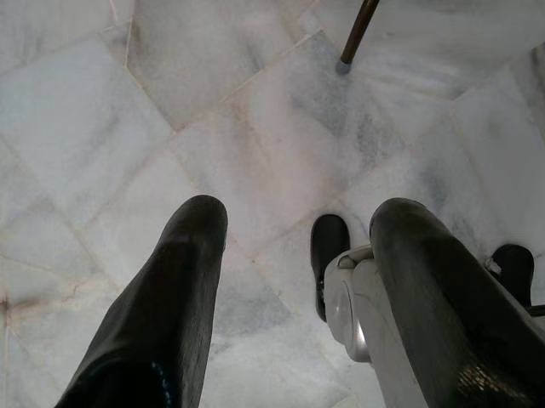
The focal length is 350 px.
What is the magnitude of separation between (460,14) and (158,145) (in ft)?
1.99

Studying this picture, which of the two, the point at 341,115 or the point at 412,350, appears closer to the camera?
the point at 412,350

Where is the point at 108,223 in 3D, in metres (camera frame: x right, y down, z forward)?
(-0.322, 0.047, 0.673)

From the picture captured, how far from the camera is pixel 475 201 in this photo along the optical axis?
620 millimetres

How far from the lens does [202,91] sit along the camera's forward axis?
65.8 cm

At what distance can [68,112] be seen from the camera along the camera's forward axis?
2.239 ft

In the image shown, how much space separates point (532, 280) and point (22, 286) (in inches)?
38.38

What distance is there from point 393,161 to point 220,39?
1.306ft

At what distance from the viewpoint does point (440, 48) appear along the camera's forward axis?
623 mm

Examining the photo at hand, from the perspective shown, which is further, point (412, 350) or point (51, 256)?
point (51, 256)

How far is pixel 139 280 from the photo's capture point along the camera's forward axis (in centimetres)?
6.6

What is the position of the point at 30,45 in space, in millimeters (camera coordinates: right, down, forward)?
(-488, -309, 692)

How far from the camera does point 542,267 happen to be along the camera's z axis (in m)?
0.61

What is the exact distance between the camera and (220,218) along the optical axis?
9.9 cm

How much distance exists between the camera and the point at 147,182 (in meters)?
0.67

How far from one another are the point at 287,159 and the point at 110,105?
0.36 metres

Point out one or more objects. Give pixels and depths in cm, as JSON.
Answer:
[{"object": "pale marble floor", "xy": [171, 101], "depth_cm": 66.3}]

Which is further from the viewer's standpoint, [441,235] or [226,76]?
[226,76]
